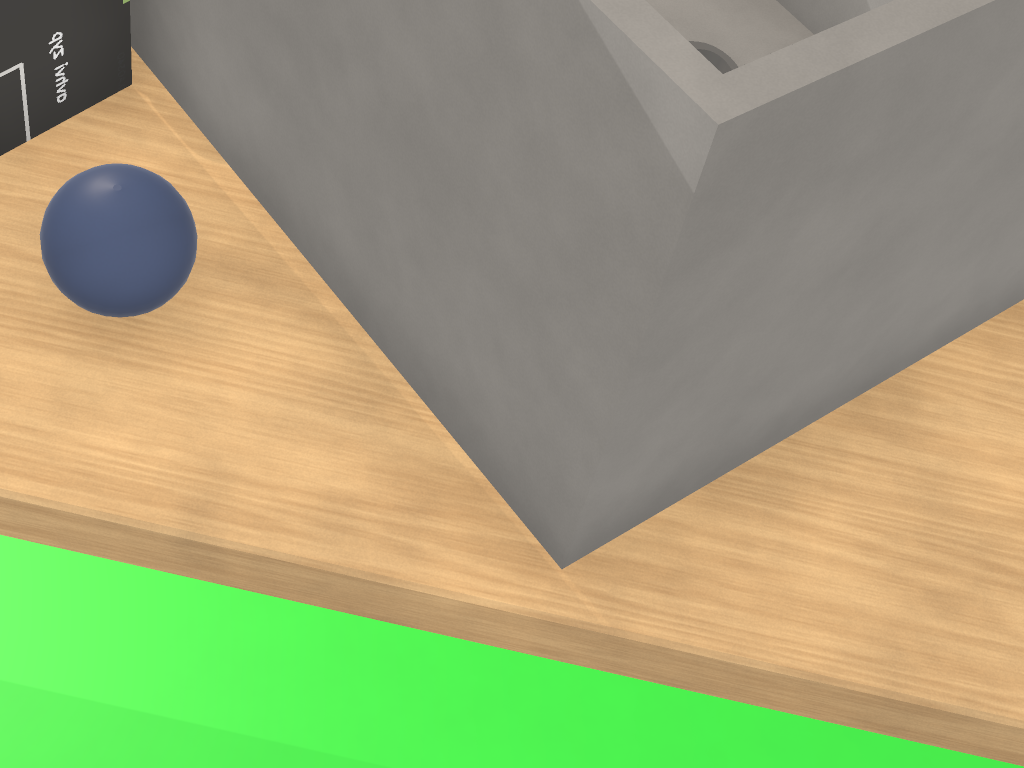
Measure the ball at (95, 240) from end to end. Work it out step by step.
Physical size ≈ 5.5 cm
Endpoints: (40, 240), (196, 240)
Apparent size = 196 - 40 = 156 px
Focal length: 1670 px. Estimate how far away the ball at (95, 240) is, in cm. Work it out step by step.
Depth = focal length · physical size / apparent size = 1670 · 5.5 / 156 = 58.9 cm
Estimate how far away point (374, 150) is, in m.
0.58
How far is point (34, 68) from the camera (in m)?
0.65
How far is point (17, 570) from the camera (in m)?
1.50
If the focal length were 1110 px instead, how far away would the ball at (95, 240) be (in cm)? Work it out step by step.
Depth = focal length · physical size / apparent size = 1110 · 5.5 / 156 = 39.1 cm
